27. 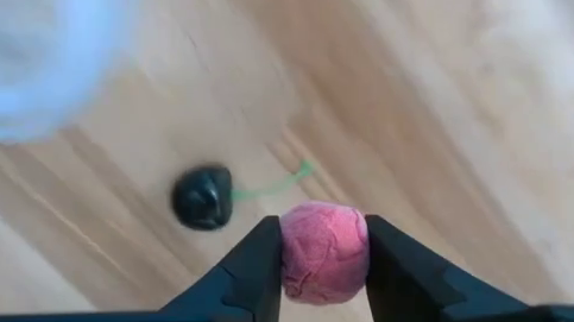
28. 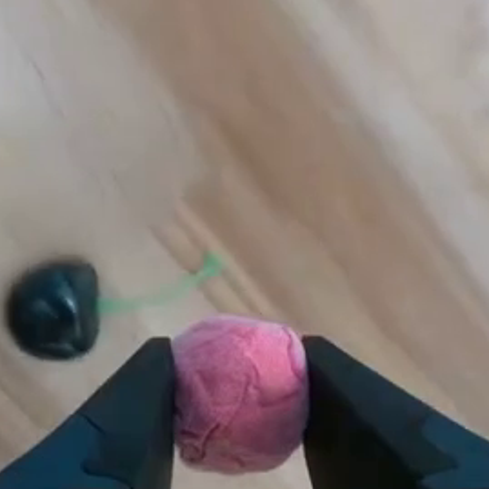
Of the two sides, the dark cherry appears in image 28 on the left.
